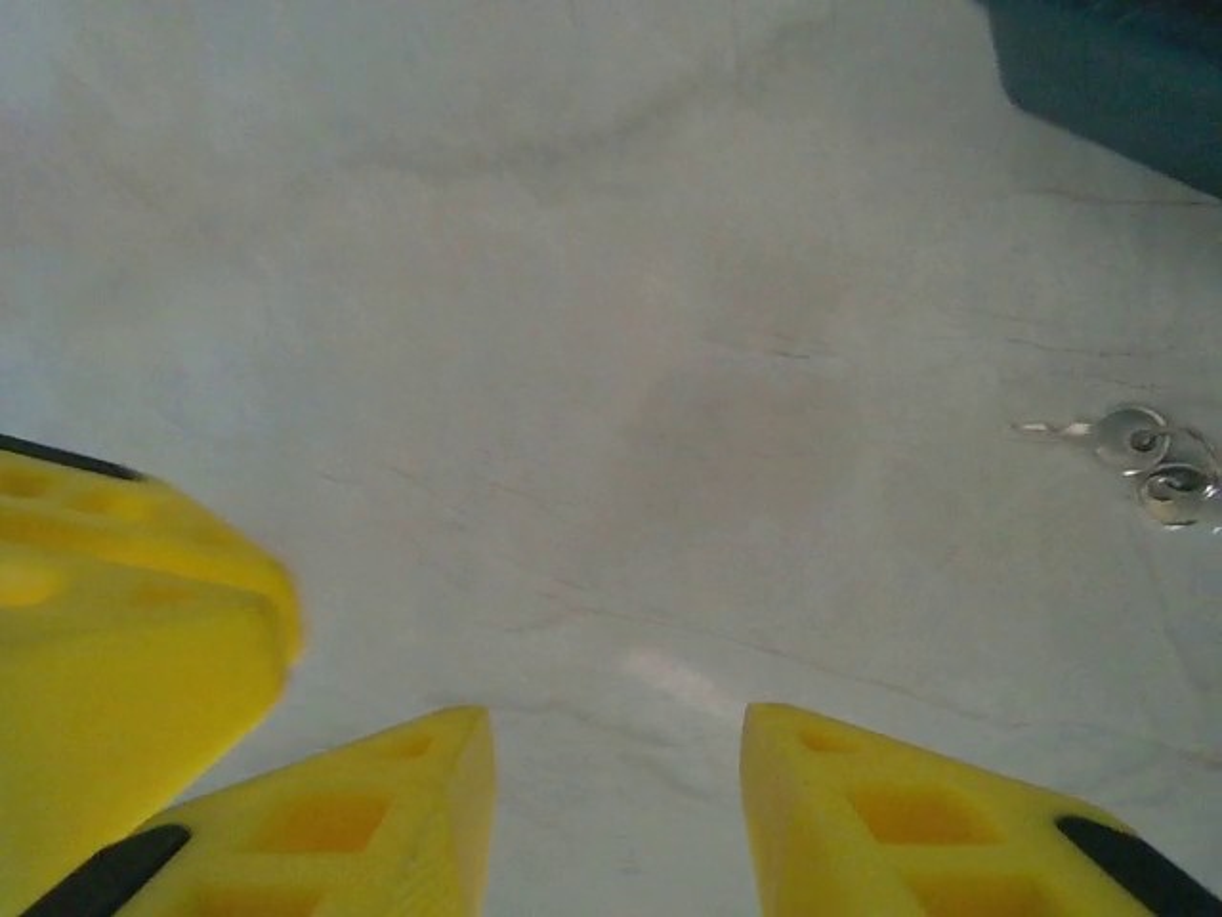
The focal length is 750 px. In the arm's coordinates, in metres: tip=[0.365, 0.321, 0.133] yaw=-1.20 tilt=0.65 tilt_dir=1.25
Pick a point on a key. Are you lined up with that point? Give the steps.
Key: at (1135, 449)
Spot straight below the gripper: (845, 570)
Offset right in the picture ≈ 0.060 m
Offset up in the picture ≈ 0.031 m
Picture right, in the arm's axes = (cos(yaw), sin(yaw)) = (cos(-1.20), sin(-1.20)) = (0.362, -0.932)
Picture up, in the arm's axes = (-sin(yaw), cos(yaw)) = (0.932, 0.362)
Move = offset right × picture right + offset up × picture up = 0.060 × (0.362, -0.932) + 0.031 × (0.932, 0.362) = (0.051, -0.045) m
Goal = tip + move = (0.365, 0.321) + (0.051, -0.045) = (0.416, 0.276) m
Distance to move = √(0.051² + (-0.045)²) = 0.068 m
Lined up (within 0.02 m)? 0.068 ≥ 0.02, so no
